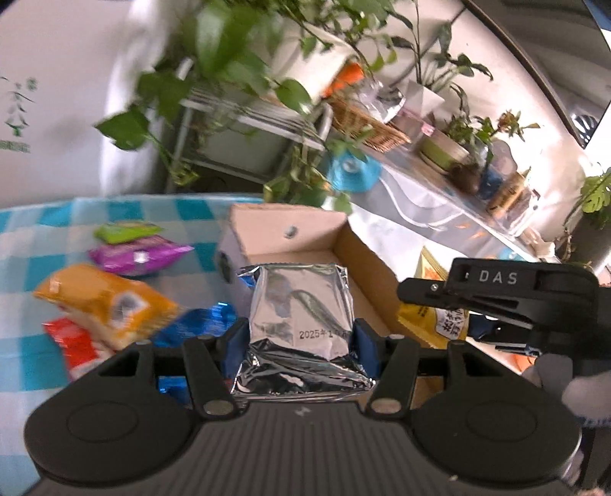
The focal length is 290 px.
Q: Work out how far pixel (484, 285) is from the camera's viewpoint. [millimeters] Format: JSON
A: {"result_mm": 117}
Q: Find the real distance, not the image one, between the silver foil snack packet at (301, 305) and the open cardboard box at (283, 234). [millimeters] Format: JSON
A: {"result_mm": 234}
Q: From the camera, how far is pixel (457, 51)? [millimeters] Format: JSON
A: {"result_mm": 588}
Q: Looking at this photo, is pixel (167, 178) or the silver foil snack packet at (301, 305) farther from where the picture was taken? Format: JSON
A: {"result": "pixel (167, 178)"}
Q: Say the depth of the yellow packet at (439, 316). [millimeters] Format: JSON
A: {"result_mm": 180}
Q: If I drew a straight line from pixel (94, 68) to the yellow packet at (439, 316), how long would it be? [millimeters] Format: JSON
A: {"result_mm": 442}
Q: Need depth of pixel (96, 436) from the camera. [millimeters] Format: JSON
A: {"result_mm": 40}
